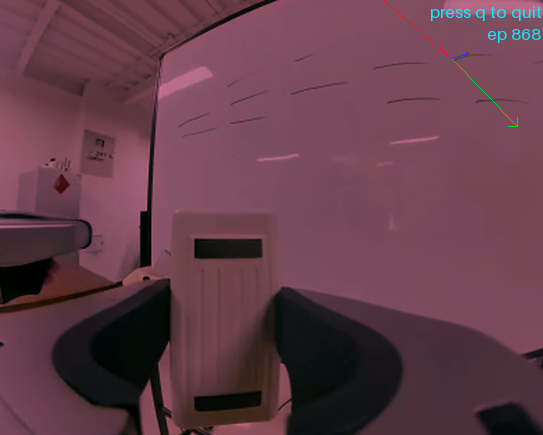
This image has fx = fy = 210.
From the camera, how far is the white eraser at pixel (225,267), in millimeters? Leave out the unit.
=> 94
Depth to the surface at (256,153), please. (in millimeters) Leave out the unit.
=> 436
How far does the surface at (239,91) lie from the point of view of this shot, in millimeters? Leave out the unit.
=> 443
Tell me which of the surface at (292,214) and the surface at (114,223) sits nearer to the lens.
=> surface at (292,214)
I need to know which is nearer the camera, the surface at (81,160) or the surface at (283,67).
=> surface at (283,67)
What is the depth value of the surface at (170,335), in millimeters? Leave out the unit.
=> 84
